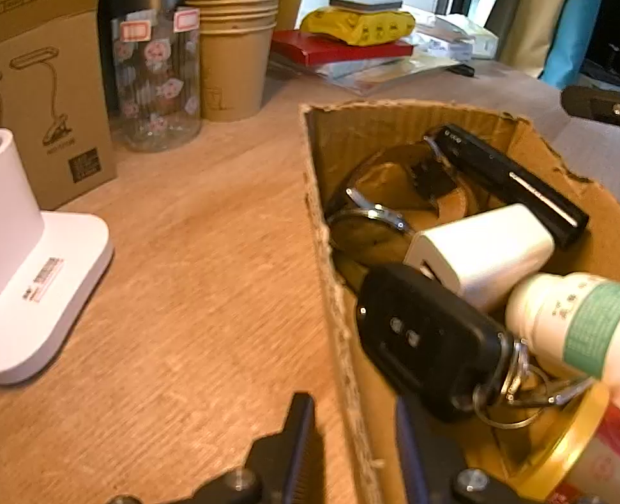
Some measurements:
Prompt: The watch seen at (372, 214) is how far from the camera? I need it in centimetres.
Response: About 15cm from the camera.

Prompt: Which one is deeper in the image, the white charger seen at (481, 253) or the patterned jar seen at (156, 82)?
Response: The patterned jar, by depth.

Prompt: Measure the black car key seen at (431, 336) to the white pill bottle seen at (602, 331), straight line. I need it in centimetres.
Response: Close to 6cm.

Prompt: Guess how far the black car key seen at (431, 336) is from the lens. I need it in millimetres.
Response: That's 108mm.

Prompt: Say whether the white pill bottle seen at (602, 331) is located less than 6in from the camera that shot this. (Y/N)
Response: Y

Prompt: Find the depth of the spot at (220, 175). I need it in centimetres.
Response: Roughly 25cm from the viewpoint.

